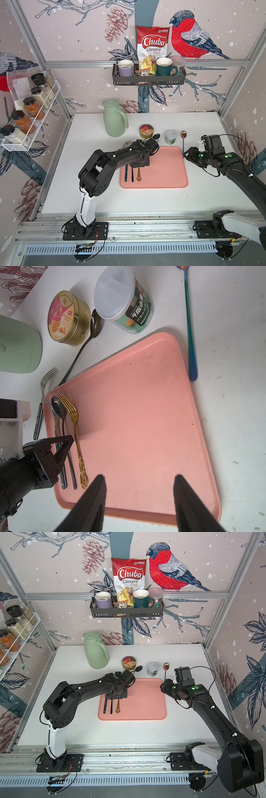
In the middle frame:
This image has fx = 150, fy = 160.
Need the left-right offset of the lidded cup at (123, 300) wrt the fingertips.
About 0.023 meters left, I think.

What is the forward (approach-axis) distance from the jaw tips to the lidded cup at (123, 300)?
That'd be 0.169 meters.

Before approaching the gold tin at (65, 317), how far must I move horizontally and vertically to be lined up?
The move is 0.154 meters left and 0.089 meters up.

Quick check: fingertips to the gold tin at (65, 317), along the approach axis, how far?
Looks like 0.281 meters.

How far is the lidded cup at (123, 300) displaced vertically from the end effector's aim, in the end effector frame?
I'd say 0.107 meters up.

